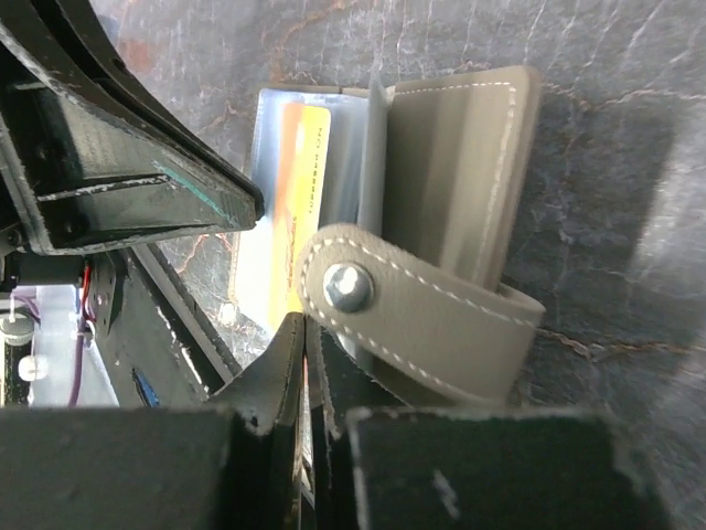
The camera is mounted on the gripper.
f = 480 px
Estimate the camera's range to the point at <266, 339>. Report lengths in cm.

Approximately 21.7 cm.

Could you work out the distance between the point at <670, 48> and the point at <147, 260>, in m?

Approximately 0.338 m.

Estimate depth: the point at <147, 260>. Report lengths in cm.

Approximately 35.3 cm.

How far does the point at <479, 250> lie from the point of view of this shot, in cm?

Approximately 11.7 cm.

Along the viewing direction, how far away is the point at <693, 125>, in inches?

Approximately 3.9 in.

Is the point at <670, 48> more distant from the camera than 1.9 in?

Yes.

